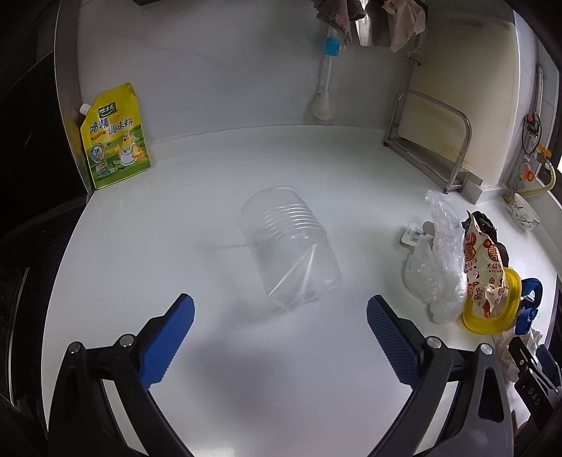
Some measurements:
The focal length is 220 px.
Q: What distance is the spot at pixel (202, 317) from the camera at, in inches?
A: About 6.2 inches
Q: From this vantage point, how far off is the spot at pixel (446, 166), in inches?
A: About 13.6 inches
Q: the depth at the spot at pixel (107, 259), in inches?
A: About 7.4 inches
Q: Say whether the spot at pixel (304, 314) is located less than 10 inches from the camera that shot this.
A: Yes
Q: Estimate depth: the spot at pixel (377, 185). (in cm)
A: About 32.1 centimeters
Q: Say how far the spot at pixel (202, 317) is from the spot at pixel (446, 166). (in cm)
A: About 50.9 centimeters
